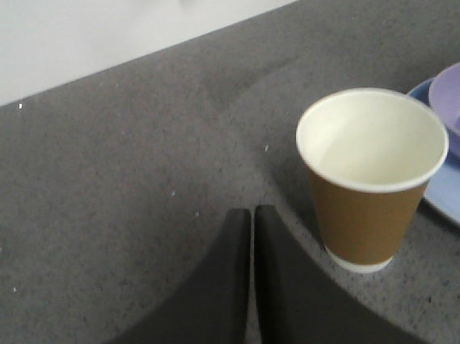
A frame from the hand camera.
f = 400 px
Input: For a 18 cm opening, is the cup @ x=368, y=175 narrow enough?
Output: Yep
Input: Estimate depth: the cup @ x=368, y=175. In cm, please. Roughly is fine.
Output: About 29 cm
Input: Give an estimate of the overall length of the cup @ x=368, y=175. In cm, please. Roughly is fine.
Output: About 12 cm
